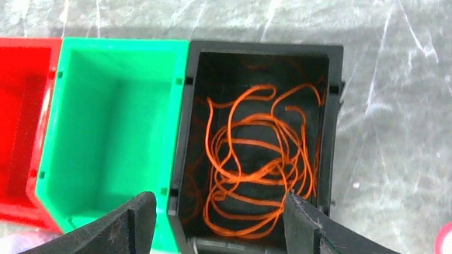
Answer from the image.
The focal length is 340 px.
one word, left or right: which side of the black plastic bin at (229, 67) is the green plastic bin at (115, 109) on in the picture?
left
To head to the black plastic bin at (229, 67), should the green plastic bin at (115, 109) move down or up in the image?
up
